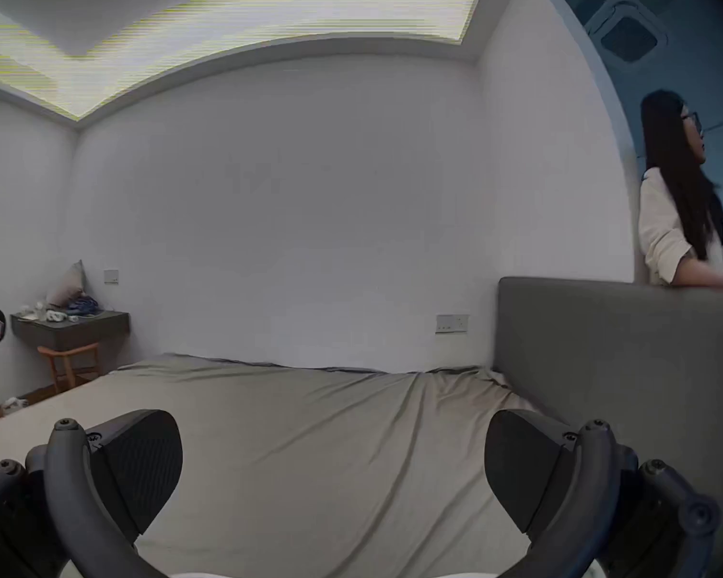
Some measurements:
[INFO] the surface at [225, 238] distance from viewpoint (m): 1.3
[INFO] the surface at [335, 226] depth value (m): 1.3
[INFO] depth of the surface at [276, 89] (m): 1.3
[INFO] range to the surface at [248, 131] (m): 1.3
